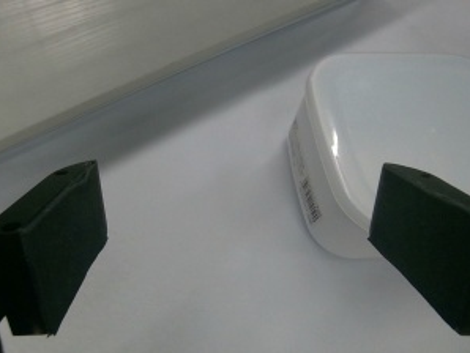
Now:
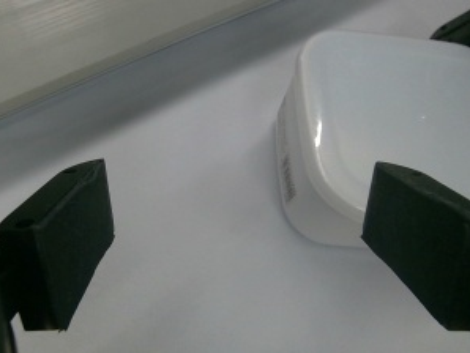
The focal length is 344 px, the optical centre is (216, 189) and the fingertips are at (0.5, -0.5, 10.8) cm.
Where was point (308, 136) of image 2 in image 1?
[325, 147]
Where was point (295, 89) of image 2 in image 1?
[308, 106]
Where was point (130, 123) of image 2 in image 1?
[148, 143]
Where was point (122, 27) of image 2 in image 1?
[141, 53]
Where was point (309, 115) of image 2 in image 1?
[325, 129]
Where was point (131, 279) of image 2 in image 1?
[141, 289]
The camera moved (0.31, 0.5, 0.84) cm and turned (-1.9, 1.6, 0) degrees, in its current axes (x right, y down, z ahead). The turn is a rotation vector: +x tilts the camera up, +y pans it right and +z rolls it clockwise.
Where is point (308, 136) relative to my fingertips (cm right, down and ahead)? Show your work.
In image 1: (325, 147)
Lens distortion: small
With the camera's turn undone = (325, 147) rotated by (1.9, -1.6, 0) degrees = (315, 136)
Shift in x = 315 − 308 = 7 px, too small to triangulate
Estimated depth ≈ 16.4 cm
Right of the camera = (x − centre x) × depth ÷ focal length = (308 − 216) × 16.4 ÷ 344 = 4.4 cm
Down from the camera = (y − centre y) × depth ÷ focal length = (136 − 189) × 16.4 ÷ 344 = -2.5 cm
From the fingertips = (right, down, depth) − fingertips = (4.4, -2.5, 16.4) − (0.5, -0.5, 10.8) = (3.9, -2.0, 5.6) cm
Between the fingers? no
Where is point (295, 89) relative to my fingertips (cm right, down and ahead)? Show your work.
In image 1: (308, 106)
Lens distortion: small
With the camera's turn undone = (308, 106) rotated by (1.9, -1.6, 0) degrees = (299, 94)
Shift in y = 94 − 89 = 5 px, too small to triangulate
Estimated depth ≈ 18.1 cm
Right of the camera = (x − centre x) × depth ÷ focal length = (295 − 216) × 18.1 ÷ 344 = 4.2 cm
Down from the camera = (y − centre y) × depth ÷ focal length = (89 − 189) × 18.1 ÷ 344 = -5.3 cm
From the fingertips = (right, down, depth) − fingertips = (4.2, -5.3, 18.1) − (0.5, -0.5, 10.8) = (3.7, -4.8, 7.3) cm
Between the fingers? no
